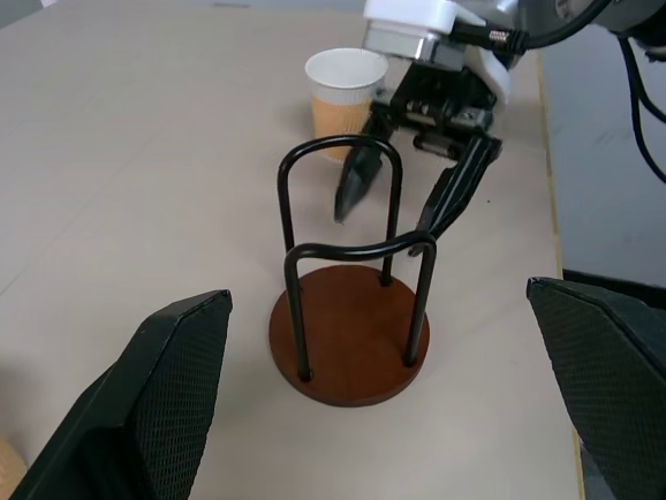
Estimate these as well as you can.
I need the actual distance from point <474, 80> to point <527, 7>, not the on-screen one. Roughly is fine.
about 6 cm
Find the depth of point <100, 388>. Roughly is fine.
about 6 cm
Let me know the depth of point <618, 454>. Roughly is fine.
about 7 cm
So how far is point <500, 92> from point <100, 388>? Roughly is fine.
about 25 cm
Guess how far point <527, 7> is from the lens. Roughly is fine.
about 26 cm
